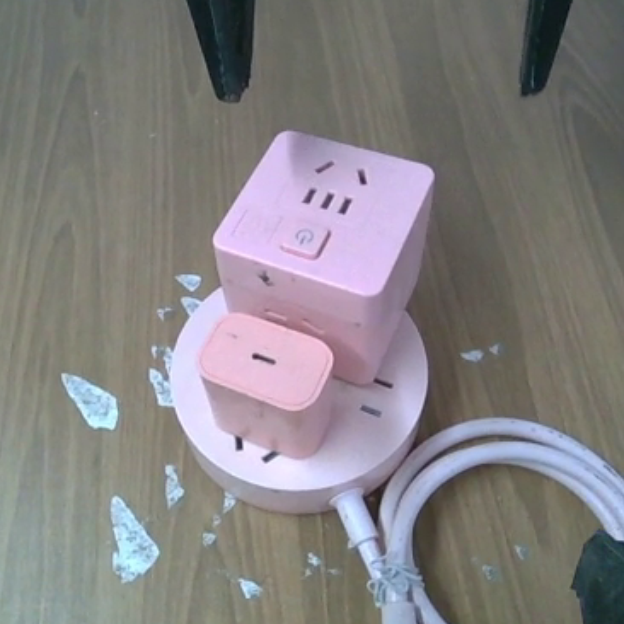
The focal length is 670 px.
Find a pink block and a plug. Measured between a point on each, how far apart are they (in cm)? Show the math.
Pink block: at (265, 370), depth ≈ 21.3 cm
Plug: at (321, 234), depth ≈ 21.3 cm
Difference in the image plane ≈ 4.7 cm
Depth difference = 21.3 − 21.3 = 0.0 cm
Distance = √(difference in the image plane² + depth difference²) = √(4.7² + 0.0²) = 4.7 cm
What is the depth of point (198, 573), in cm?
25.4
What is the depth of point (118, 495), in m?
0.27
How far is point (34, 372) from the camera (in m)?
0.30
